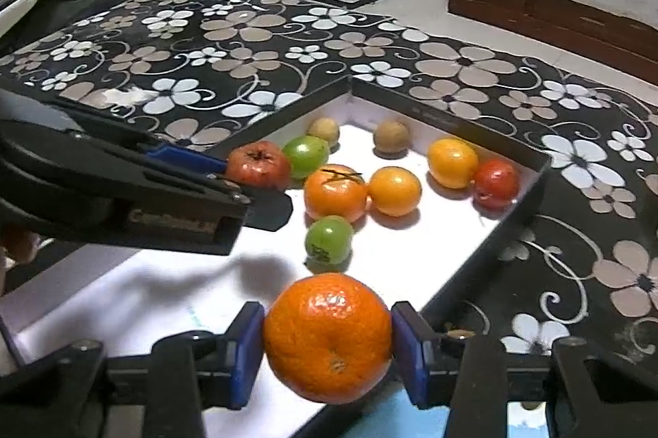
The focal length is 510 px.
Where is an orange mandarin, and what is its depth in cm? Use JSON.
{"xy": [327, 337], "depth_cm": 13.1}
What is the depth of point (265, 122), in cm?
34.9
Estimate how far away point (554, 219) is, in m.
0.32
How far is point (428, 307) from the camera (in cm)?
21.8
